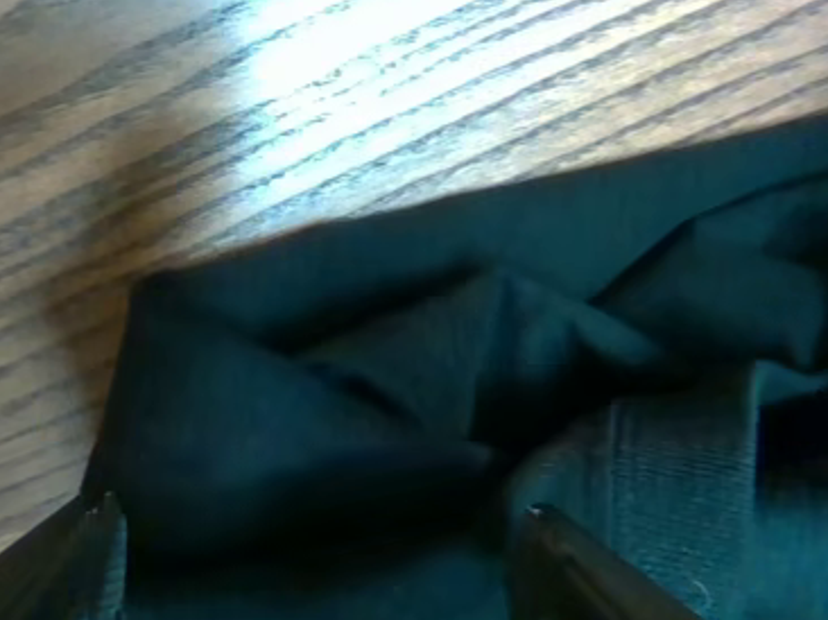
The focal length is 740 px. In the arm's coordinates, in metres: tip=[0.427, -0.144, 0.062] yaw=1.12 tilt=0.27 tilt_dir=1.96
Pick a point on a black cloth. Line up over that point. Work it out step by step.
Black cloth: at (695, 345)
Where the gripper would land: (269, 373)
Offset right in the image ≈ 0.101 m
Offset up in the image ≈ -0.002 m
Image right, in the arm's axes = (cos(yaw), sin(yaw)) = (cos(1.12), sin(1.12)) = (0.436, 0.900)
Image up, in the arm's axes = (-sin(yaw), cos(yaw)) = (-0.900, 0.436)
Move = offset right · image right + offset up · image up = 0.101 · (0.436, 0.900) + (-0.002) · (-0.900, 0.436) = (0.046, 0.090) m
Goal = tip + move = (0.427, -0.144) + (0.046, 0.090) = (0.473, -0.054) m
Length of the move = √(0.046² + 0.090²) = 0.101 m
Lined up before the move (within 0.02 m)? 0.101 ≥ 0.02, so no
